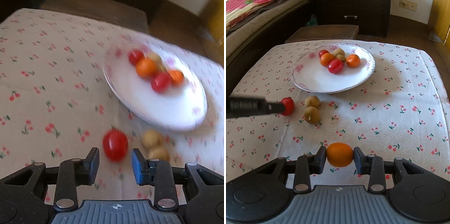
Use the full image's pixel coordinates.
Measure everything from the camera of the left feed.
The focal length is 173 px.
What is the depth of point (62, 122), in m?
0.201
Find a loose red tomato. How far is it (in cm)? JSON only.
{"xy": [115, 144], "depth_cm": 18.7}
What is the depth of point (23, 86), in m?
0.205
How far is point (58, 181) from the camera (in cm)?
7.6
